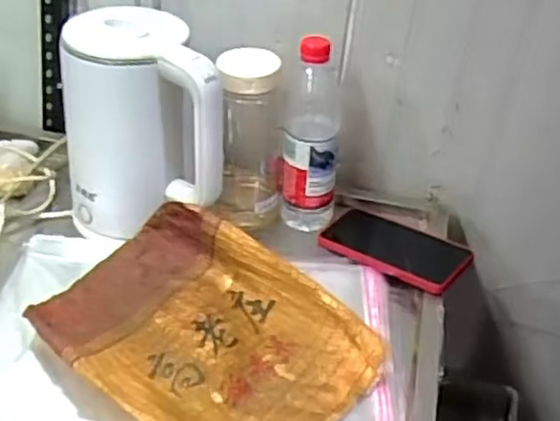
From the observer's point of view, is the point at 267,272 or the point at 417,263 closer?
the point at 267,272

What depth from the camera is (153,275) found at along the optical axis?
2.368 ft

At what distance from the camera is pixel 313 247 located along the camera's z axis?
863mm

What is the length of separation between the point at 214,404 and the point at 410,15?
1.499 feet

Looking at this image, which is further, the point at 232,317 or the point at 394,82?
the point at 394,82

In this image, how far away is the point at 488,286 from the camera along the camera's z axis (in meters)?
0.94

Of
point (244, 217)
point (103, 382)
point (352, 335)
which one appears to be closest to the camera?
point (103, 382)

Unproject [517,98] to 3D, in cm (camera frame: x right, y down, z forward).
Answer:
(27.4, -12.9, 81.2)

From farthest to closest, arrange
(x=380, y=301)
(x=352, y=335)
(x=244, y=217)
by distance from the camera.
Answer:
(x=244, y=217), (x=380, y=301), (x=352, y=335)

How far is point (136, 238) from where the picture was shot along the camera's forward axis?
2.483 ft

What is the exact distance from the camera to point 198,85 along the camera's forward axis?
658 mm

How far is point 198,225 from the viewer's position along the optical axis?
0.73 m

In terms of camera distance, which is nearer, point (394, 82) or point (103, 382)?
point (103, 382)

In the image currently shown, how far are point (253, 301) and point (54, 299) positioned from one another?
198 mm

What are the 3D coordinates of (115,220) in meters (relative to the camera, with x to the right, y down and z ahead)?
(-0.182, 0.011, 0.769)

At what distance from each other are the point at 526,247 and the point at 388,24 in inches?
13.83

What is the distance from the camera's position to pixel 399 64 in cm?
79.8

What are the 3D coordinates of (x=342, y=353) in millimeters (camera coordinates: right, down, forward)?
(58, 134, 661)

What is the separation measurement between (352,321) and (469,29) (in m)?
0.35

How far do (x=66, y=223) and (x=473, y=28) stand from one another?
0.51 metres

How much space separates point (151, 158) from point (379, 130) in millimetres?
278

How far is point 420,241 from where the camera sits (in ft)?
2.66

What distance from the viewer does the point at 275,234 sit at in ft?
2.87
